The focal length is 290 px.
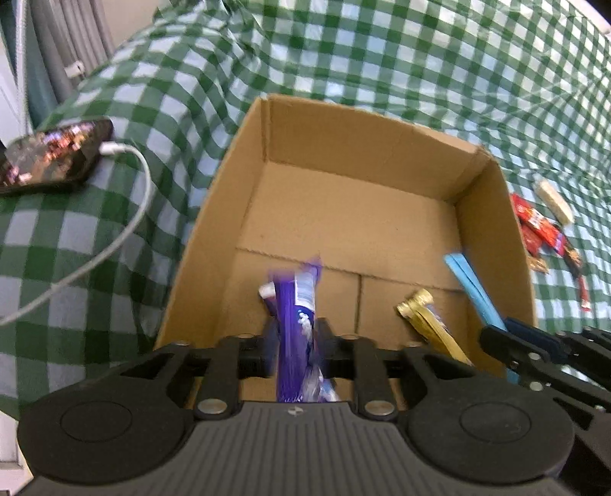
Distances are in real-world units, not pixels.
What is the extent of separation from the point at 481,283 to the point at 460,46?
1.541ft

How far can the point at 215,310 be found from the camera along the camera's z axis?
243 millimetres

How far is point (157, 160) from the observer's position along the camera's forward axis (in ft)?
0.82

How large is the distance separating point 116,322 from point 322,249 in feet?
0.70

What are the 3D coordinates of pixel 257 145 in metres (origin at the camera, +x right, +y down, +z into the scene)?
(-0.044, -0.119, 0.292)

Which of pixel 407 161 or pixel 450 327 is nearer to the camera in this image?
pixel 450 327

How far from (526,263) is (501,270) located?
0.04 m

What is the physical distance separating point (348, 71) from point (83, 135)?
47.0 centimetres

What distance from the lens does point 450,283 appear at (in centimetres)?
29.0

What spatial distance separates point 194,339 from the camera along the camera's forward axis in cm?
20.1

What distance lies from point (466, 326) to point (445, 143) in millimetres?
204

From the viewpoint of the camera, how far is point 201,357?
88 mm

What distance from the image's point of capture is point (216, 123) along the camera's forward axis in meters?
0.38

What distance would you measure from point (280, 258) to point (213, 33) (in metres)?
0.38

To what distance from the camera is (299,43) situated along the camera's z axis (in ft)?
1.40

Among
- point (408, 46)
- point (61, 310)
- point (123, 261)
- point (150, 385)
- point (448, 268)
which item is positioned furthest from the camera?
point (408, 46)

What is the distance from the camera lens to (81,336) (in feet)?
0.52

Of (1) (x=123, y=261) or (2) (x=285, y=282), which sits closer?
(2) (x=285, y=282)

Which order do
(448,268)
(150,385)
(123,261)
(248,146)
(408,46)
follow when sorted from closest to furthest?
(150,385), (123,261), (248,146), (448,268), (408,46)

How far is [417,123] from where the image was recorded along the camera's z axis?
1.489 feet

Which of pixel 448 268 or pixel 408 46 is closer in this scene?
pixel 448 268

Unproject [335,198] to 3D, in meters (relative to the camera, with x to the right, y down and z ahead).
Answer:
(0.045, -0.067, 0.333)

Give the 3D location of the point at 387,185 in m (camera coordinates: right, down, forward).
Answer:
(0.117, -0.090, 0.348)
